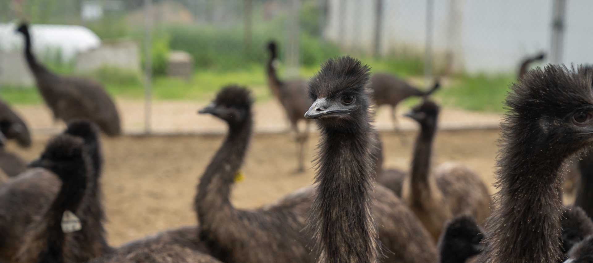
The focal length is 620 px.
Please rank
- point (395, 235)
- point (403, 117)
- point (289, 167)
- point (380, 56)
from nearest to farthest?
1. point (395, 235)
2. point (289, 167)
3. point (403, 117)
4. point (380, 56)

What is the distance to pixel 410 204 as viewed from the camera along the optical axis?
541cm

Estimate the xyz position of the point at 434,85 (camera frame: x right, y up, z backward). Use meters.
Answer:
(2.15, 0.72, -9.63)

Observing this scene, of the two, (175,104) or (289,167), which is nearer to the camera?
(289,167)

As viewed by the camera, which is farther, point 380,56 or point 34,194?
point 380,56

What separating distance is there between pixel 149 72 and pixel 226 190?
6951mm

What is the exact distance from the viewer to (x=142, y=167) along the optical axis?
8.97 metres

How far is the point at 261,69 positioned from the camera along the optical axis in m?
15.1

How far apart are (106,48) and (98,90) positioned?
3.17 meters

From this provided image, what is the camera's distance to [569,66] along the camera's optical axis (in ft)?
30.0

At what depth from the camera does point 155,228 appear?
639 cm

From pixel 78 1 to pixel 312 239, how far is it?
10590mm

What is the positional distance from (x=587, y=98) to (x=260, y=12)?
49.0 feet

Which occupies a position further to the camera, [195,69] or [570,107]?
[195,69]

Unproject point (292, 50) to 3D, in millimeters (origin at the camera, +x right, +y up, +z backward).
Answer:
(-84, 1637, -12445)

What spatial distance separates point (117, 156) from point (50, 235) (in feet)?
18.7

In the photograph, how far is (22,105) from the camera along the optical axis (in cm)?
1191

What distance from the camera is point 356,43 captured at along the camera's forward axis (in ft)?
55.1

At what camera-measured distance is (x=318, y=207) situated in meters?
2.66

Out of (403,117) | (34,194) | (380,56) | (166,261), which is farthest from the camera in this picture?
(380,56)

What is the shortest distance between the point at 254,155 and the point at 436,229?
16.2 ft

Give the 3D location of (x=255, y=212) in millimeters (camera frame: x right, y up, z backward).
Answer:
(-287, -568, -4336)

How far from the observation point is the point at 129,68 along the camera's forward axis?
13.4 m
